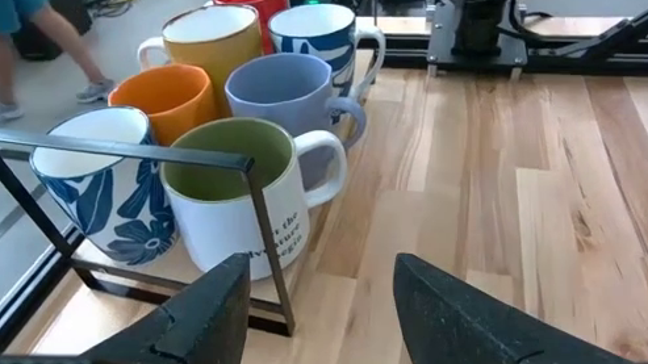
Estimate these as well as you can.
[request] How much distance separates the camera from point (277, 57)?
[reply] 380 mm
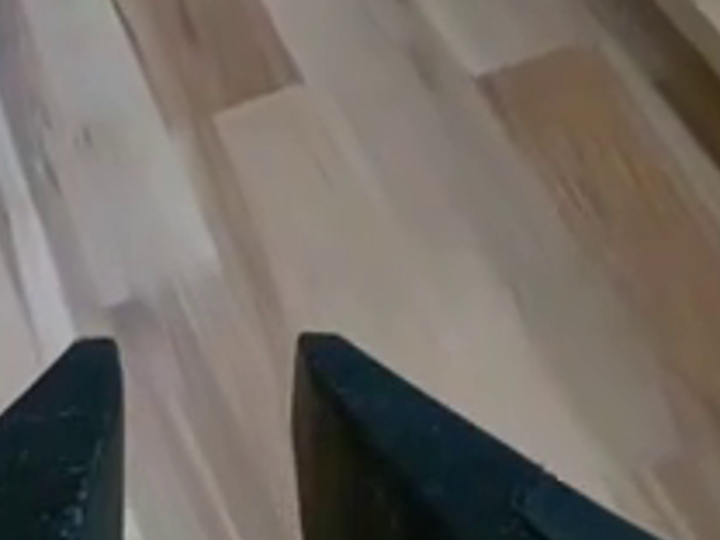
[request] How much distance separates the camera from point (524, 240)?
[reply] 312 mm
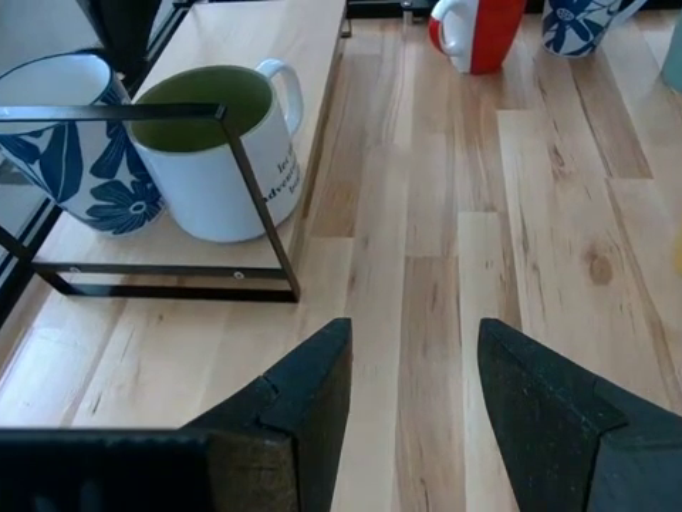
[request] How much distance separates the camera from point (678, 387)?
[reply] 282 mm
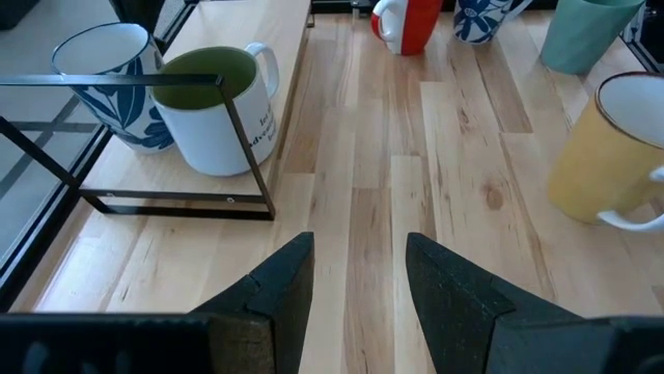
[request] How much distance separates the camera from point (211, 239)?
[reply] 349 mm
